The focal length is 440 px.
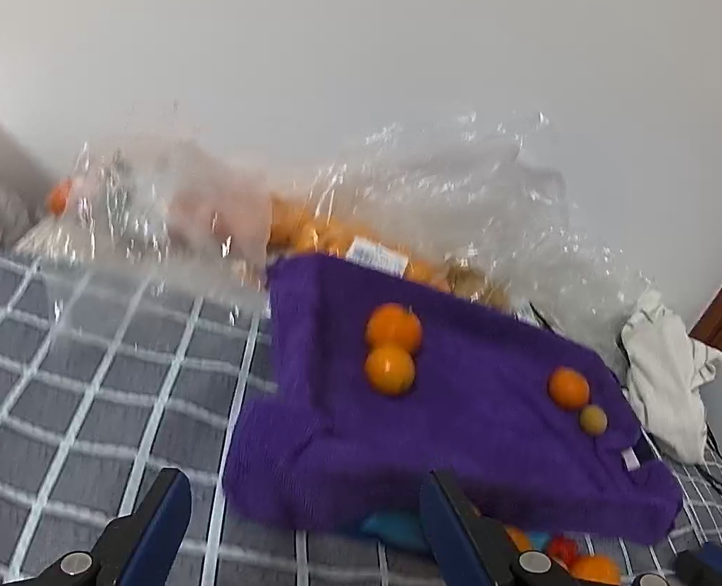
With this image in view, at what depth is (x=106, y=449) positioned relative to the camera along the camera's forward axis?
7.02 inches

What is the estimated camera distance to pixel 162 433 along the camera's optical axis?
19.9 cm

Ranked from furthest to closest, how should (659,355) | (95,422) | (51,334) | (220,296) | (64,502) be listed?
(659,355), (220,296), (51,334), (95,422), (64,502)

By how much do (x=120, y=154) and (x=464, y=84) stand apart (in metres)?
0.35

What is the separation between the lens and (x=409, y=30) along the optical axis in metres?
0.40

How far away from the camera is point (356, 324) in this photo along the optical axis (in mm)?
342

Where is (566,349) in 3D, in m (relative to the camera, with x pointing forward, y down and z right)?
(0.420, 0.052, 0.217)

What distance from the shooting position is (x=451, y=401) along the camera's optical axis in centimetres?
31.4

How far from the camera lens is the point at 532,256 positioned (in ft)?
1.59

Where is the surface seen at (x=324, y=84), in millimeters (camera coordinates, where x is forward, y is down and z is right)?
(422, -221, -32)

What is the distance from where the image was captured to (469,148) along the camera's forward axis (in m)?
0.46

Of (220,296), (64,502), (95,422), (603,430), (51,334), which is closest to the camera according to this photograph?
(64,502)

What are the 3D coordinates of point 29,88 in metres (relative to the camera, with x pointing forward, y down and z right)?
(0.370, -0.269, -0.377)

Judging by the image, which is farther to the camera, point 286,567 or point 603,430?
point 603,430

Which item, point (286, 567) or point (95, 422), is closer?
point (286, 567)

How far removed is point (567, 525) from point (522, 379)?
16.1 centimetres

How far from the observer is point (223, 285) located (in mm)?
309

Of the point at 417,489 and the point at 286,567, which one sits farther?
the point at 417,489

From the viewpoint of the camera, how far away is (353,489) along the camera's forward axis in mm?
192

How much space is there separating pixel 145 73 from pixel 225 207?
21.0 cm

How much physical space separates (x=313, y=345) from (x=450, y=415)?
114 millimetres

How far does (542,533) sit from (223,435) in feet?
0.69

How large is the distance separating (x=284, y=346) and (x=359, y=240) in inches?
7.59
